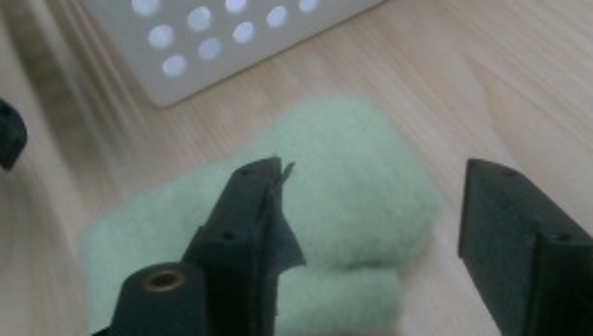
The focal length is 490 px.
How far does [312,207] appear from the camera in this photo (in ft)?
0.48

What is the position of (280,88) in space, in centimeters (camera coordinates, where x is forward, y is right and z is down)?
(20.6, -0.6, -3.4)

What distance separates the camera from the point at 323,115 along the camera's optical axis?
0.18 m

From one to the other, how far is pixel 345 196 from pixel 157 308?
0.09 m

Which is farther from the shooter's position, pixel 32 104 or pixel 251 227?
pixel 32 104

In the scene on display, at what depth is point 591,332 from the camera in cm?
6.7

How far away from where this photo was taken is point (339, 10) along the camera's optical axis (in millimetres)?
210

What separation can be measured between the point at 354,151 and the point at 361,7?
8.5 centimetres

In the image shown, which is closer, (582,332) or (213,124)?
(582,332)

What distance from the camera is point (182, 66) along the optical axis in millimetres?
189

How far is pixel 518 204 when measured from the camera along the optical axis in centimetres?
7.7

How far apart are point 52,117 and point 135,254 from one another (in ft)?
0.31

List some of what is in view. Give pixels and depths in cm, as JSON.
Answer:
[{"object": "mitten", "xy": [347, 198], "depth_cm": 14.7}]

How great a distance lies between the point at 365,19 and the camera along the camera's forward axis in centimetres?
22.1

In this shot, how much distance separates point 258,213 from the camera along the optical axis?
8.1 cm

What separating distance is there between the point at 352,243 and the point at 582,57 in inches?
5.45

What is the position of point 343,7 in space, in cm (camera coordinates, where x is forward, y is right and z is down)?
(21.0, 2.1, -7.0)
